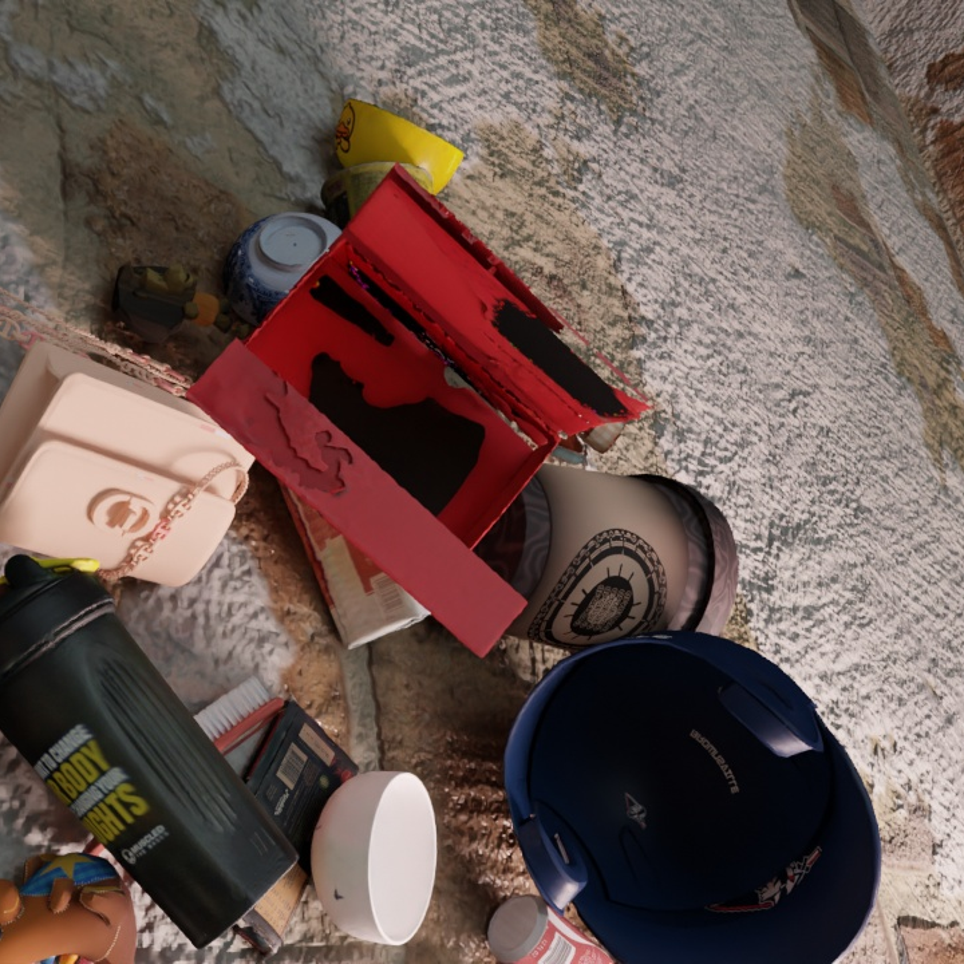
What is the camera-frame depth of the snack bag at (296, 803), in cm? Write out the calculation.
Edges: (325, 731), (235, 929)
Real size across the view ≈ 13.8 cm
Size in the image = √((325 - 235)² + (929 - 731)²) = 217 px
Focal length ≈ 1230 px
Distance from the camera = focal length · real size / size in the image = 1230 · 13.8 / 217 = 78.2 cm
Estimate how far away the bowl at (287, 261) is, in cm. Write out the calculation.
Edges: (320, 215), (234, 313)
Real size across the view ≈ 10.0 cm
Size in the image = √((320 - 234)² + (313 - 215)²) = 130 px
Distance from the camera = focal length · real size / size in the image = 1230 · 10.0 / 130 = 94.6 cm
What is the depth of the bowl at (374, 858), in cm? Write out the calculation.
Edges: (375, 770), (375, 943)
Real size across the view ≈ 11.1 cm
Size in the image = 943 - 770 = 173 px
Distance from the camera = focal length · real size / size in the image = 1230 · 11.1 / 173 = 78.9 cm
